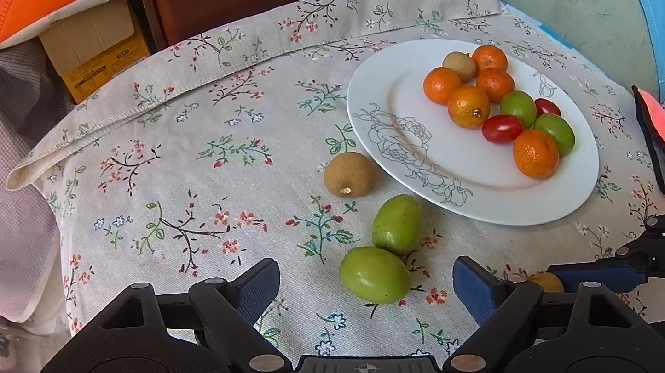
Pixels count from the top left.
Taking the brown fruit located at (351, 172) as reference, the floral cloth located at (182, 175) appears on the left side in the photo.
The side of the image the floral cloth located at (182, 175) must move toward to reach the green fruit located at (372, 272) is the right.
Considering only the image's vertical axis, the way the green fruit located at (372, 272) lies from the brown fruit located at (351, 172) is down.
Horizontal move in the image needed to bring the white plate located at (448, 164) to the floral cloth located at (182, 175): left.
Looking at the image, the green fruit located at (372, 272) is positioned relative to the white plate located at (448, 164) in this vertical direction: down.
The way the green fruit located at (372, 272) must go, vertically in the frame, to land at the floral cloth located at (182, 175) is up.
